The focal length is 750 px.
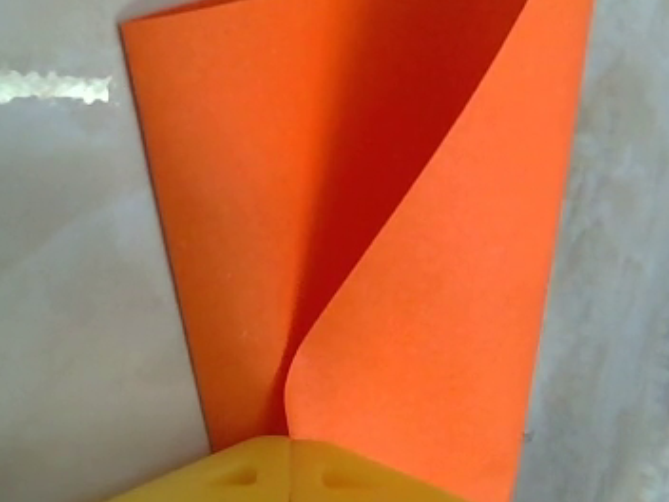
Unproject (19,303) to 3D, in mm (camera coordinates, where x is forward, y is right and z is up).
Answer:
(67, -29, -5)

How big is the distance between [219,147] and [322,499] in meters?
0.04

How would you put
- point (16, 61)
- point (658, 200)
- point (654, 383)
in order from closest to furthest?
point (16, 61) → point (658, 200) → point (654, 383)

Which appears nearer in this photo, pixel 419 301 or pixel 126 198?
pixel 126 198

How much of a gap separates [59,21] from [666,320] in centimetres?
23.4

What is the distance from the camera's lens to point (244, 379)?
0.09 m

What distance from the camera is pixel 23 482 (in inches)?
2.81

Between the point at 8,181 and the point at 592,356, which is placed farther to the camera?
the point at 592,356

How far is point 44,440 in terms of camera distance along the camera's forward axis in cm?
7.2

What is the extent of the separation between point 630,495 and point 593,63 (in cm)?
15.6

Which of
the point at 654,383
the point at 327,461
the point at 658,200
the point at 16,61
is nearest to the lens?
the point at 16,61

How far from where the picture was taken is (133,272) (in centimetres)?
7.7

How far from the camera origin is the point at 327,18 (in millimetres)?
85

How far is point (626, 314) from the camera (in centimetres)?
21.6

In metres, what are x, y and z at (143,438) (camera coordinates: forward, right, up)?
(0.082, -0.021, -0.021)

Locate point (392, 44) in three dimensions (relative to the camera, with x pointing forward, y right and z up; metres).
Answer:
(0.093, 0.007, 0.026)

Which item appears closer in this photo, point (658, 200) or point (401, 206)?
point (401, 206)

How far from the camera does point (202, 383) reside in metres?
0.09

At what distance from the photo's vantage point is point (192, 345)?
0.277 feet

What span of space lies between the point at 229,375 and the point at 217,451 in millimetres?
10

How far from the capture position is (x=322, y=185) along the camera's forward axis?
3.54 inches

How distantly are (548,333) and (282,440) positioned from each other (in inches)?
3.81
